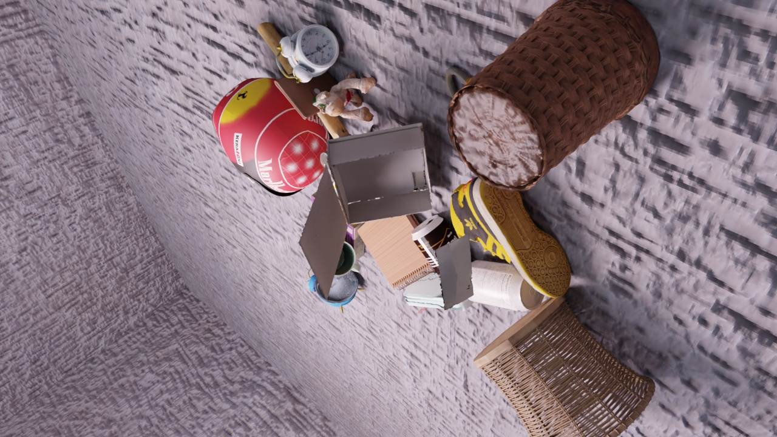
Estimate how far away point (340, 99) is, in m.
0.937
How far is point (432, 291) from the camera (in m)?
1.137
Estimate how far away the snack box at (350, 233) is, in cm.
136.5
